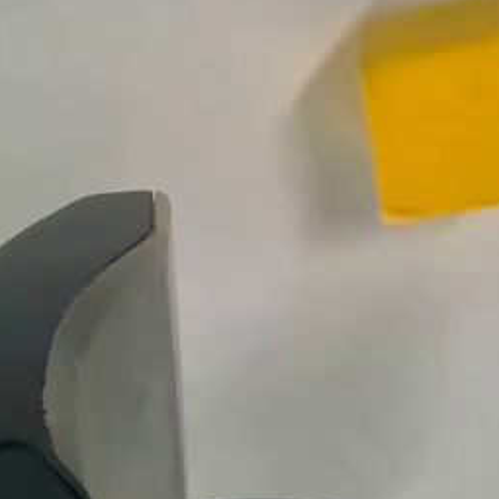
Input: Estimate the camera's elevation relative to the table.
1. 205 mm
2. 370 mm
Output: 1
